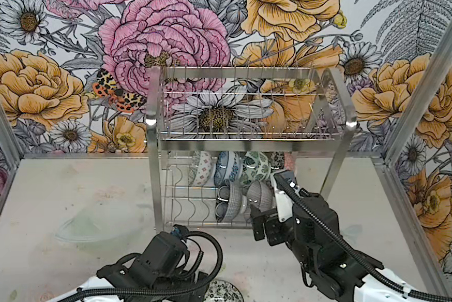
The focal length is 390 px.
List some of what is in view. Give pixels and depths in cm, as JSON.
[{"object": "dark blue floral bowl", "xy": [222, 192], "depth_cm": 106.1}, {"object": "blue rose pattern bowl", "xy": [222, 161], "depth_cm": 114.0}, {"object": "pale green geometric bowl", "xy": [201, 159], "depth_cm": 103.9}, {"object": "green leaf pattern bowl", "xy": [258, 167], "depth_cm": 104.5}]
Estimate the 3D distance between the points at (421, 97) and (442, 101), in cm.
6.6
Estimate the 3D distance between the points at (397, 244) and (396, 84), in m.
0.439
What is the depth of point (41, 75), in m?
1.047
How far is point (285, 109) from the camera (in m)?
1.151
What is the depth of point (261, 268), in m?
0.990
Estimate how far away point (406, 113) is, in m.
1.141
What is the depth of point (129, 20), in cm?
94.1
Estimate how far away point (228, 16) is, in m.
0.939
